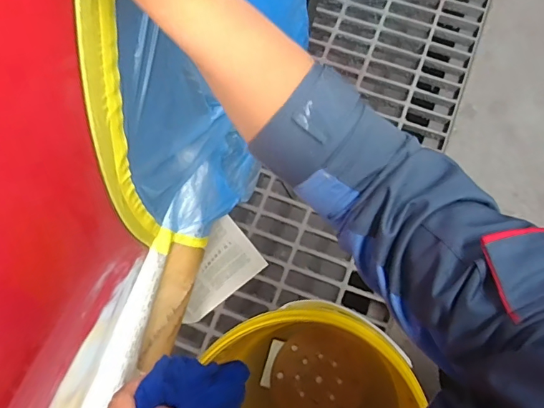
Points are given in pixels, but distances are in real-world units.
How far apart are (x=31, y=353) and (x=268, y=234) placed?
50.2cm

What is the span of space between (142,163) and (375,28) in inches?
28.43

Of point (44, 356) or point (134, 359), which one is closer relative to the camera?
point (44, 356)

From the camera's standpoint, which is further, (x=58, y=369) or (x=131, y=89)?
(x=58, y=369)

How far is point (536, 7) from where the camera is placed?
941 mm

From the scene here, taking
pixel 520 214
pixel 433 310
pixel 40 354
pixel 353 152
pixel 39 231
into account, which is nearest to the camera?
pixel 433 310

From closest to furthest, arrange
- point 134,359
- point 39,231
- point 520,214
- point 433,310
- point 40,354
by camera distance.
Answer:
1. point 433,310
2. point 39,231
3. point 40,354
4. point 134,359
5. point 520,214

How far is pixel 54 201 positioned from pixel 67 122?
0.218 ft

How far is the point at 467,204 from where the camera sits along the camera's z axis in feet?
0.97

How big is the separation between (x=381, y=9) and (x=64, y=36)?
84.7 cm

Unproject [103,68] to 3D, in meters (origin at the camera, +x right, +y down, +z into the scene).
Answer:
(-0.129, -0.107, 0.351)

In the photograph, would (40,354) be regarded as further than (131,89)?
Yes

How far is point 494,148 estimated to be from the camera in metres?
0.85

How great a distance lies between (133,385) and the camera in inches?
19.16

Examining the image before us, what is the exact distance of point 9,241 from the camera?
0.34 metres

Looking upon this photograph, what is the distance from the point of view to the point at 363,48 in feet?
3.15

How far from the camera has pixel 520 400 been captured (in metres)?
0.20

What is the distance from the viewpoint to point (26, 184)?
12.89 inches

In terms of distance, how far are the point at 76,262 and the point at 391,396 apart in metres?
0.49

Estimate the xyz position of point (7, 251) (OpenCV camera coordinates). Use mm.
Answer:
(-185, 32, 341)

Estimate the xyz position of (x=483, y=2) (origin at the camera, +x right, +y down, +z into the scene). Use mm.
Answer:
(504, -482, 942)

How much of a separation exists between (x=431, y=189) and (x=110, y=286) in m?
0.38

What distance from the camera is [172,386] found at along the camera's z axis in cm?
49.9
